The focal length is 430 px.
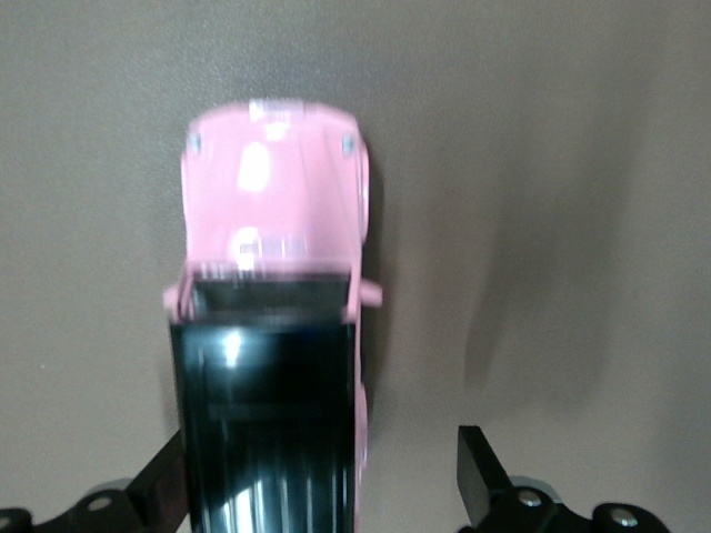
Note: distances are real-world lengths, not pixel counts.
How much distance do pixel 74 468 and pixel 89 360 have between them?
0.151 ft

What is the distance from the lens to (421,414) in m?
0.164

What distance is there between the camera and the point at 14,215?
141 mm

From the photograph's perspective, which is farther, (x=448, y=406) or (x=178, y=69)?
(x=448, y=406)

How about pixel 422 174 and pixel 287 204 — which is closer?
pixel 287 204

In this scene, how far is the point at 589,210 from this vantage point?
14.8 centimetres

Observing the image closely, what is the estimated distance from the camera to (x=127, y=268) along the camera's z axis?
5.77 inches

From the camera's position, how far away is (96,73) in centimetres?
13.2

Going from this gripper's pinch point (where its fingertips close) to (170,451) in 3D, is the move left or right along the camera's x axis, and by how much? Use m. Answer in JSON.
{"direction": "left", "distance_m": 0.047}

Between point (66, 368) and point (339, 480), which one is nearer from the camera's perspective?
point (339, 480)

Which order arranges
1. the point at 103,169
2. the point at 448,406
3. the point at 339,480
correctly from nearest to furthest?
the point at 339,480 < the point at 103,169 < the point at 448,406

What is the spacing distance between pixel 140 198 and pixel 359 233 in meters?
0.073

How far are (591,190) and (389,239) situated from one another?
71 mm

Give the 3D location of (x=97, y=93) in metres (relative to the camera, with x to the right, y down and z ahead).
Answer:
(-0.082, -0.056, 0.134)

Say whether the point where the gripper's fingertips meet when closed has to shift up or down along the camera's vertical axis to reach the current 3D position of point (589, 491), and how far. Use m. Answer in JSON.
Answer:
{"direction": "down", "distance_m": 0.028}

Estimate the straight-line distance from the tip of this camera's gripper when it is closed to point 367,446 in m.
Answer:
0.015

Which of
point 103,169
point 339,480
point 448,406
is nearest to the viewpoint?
point 339,480

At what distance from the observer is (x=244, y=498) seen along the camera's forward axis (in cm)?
11.5

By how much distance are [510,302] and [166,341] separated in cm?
12.4

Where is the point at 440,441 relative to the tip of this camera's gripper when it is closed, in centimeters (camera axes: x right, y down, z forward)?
(4.2, 0.4, 0.3)

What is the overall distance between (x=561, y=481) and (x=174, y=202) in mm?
182

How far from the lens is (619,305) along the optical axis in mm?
156

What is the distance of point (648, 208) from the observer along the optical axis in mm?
148

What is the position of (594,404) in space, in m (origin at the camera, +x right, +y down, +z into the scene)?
(0.092, 0.052, 0.166)

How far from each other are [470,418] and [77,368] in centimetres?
14.7

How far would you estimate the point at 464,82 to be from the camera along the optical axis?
137 millimetres

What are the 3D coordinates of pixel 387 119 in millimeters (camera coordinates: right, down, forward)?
(9, -49, 138)
